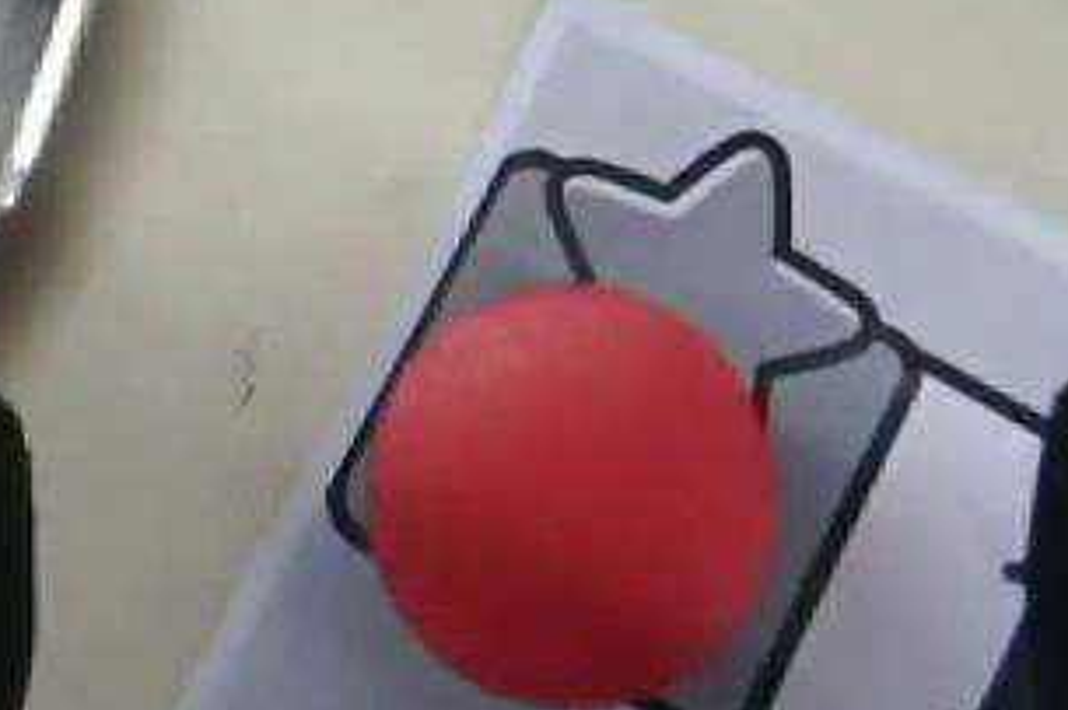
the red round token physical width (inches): 1.3
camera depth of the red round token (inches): 5.6
